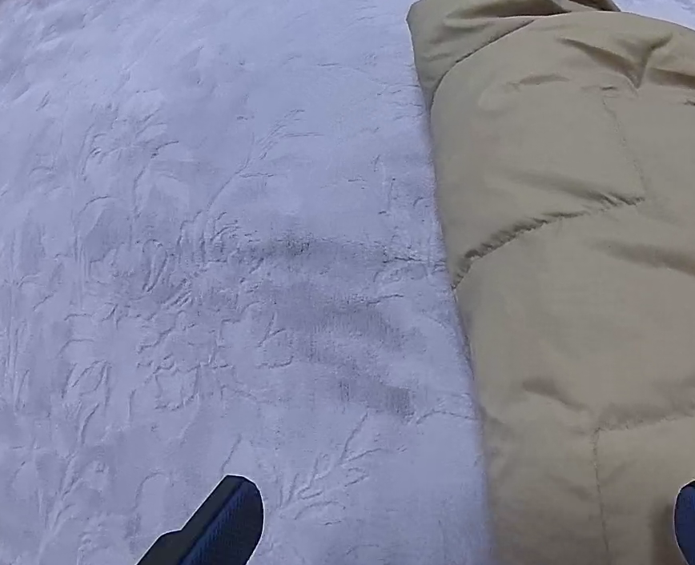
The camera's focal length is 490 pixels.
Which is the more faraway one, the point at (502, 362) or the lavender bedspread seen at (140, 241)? lavender bedspread seen at (140, 241)
